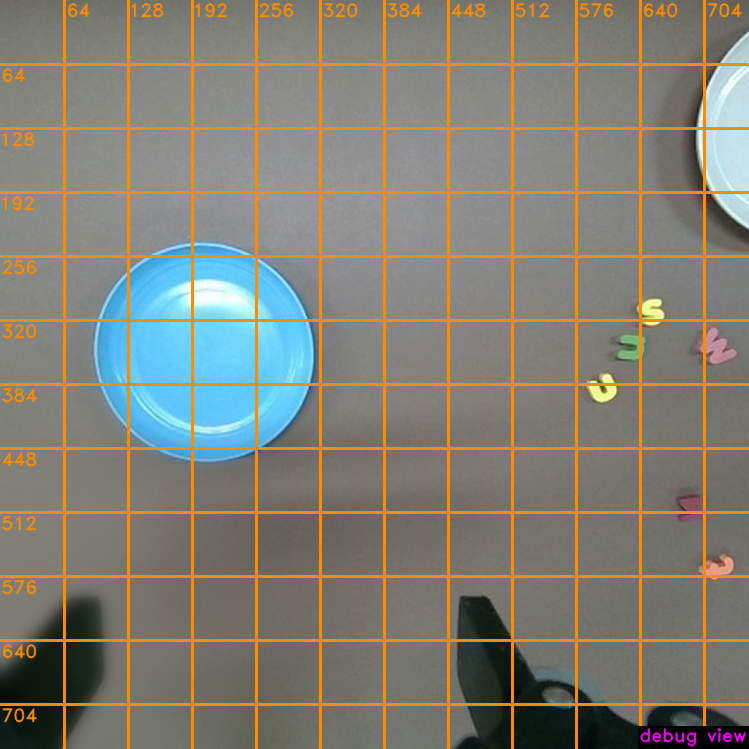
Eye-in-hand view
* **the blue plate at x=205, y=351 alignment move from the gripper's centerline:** 0.097 metres left, 0.054 metres up.
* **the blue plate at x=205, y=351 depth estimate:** 0.562 metres.
